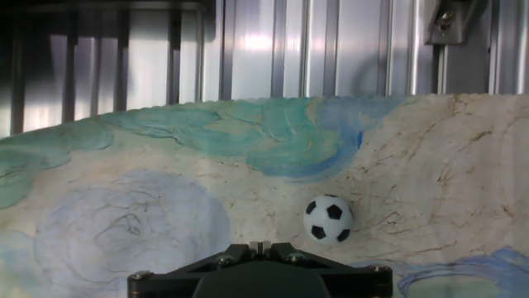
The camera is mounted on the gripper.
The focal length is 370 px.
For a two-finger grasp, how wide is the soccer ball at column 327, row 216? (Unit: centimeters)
3.3 cm
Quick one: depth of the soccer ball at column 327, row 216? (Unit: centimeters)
24.9 cm
